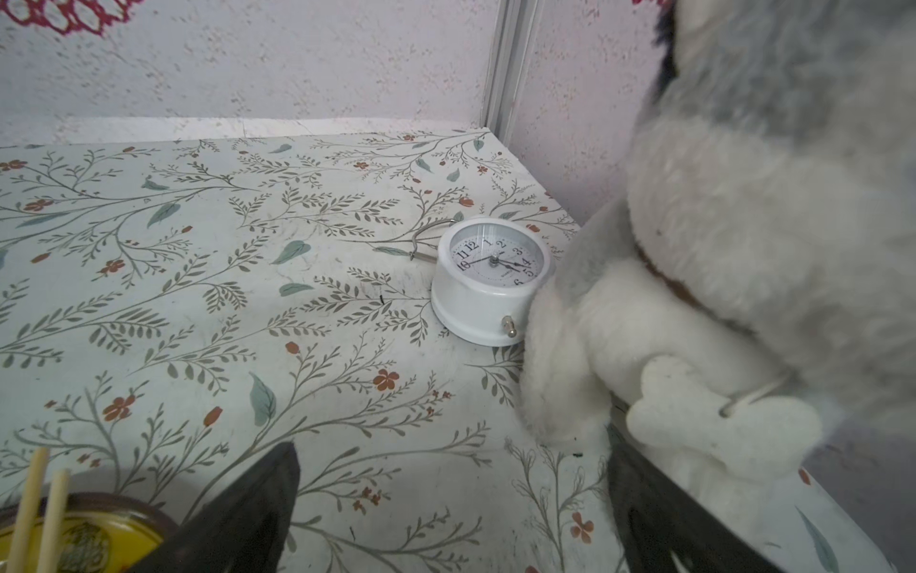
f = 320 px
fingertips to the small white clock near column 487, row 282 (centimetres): 12.9
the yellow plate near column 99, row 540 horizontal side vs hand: left
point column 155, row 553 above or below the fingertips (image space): below
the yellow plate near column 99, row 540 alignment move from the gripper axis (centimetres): 14.1 left, 5.5 down
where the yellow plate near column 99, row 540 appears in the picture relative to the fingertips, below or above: below
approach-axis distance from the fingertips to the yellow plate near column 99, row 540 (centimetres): 0.7
